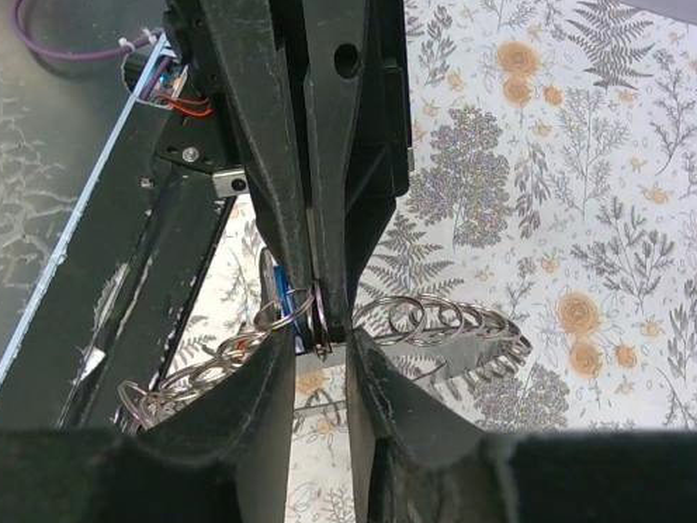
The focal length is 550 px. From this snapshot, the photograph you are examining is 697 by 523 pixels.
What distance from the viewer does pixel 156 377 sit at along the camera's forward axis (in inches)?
17.98

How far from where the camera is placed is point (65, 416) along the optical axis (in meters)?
0.44

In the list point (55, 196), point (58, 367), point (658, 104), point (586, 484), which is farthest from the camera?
point (658, 104)

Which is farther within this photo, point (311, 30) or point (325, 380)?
point (325, 380)

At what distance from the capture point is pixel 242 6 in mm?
158

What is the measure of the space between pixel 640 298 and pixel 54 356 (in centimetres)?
53.0

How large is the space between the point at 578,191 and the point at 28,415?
21.30 inches

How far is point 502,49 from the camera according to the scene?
60.3 centimetres

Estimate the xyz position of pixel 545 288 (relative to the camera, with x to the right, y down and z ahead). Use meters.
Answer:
(0.183, 0.026, 0.519)

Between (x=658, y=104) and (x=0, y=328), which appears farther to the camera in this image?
(x=658, y=104)

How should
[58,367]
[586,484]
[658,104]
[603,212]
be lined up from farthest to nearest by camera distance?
[658,104]
[603,212]
[58,367]
[586,484]

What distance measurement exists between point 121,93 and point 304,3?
0.44m

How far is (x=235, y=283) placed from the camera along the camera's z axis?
0.49m

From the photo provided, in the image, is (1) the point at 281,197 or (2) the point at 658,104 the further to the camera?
(2) the point at 658,104

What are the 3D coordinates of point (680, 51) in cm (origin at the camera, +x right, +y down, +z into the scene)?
(36.9, -23.4, 62.8)

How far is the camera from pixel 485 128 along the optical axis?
56.8 cm

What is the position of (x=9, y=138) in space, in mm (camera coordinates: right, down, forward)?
(-324, -118, 509)

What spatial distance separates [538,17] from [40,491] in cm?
69.5

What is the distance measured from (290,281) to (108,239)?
38.9cm

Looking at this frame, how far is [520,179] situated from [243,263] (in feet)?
0.93

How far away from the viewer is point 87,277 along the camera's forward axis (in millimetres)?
474

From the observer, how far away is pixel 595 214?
55.0cm

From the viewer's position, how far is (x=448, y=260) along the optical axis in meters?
0.52
